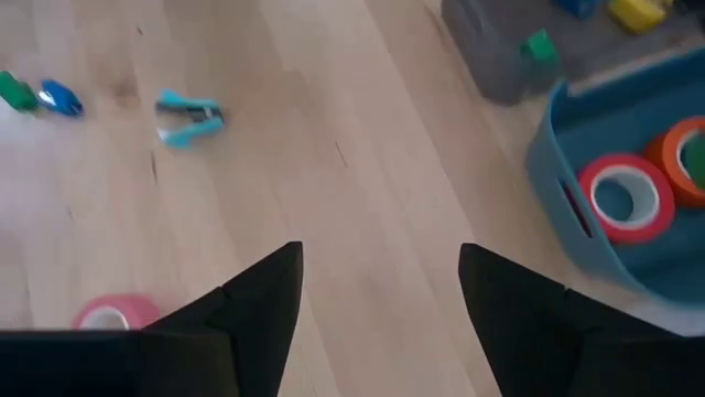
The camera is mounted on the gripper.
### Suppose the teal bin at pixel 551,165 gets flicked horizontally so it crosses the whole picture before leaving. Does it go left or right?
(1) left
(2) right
(1)

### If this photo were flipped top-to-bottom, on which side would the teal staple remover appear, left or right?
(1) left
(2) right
(1)

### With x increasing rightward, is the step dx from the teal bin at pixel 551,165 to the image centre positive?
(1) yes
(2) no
(2)

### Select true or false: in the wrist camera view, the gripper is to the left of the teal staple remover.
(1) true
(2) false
(2)

